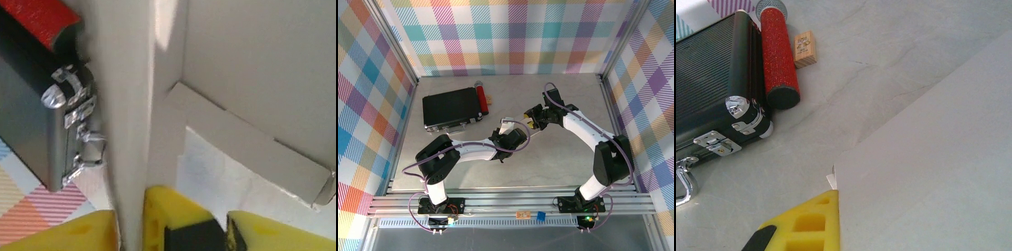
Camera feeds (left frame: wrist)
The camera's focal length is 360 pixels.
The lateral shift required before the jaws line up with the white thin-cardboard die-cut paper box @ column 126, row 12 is 3.3 cm left.
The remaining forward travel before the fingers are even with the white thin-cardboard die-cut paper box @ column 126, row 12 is 21.2 cm.
